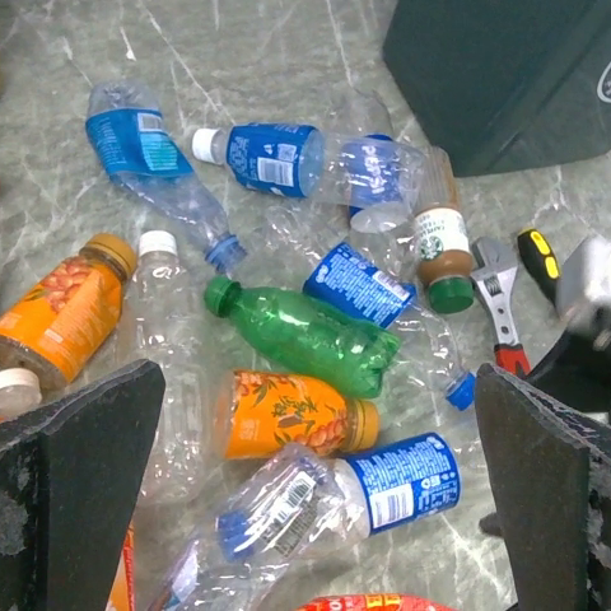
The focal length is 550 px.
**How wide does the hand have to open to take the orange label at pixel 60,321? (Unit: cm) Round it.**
about 6 cm

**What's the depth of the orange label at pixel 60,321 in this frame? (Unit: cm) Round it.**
about 36 cm

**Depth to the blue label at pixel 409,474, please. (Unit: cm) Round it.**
about 39 cm

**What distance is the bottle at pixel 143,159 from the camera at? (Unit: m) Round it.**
about 0.47 m

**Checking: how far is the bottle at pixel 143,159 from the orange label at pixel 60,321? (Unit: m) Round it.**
about 0.17 m

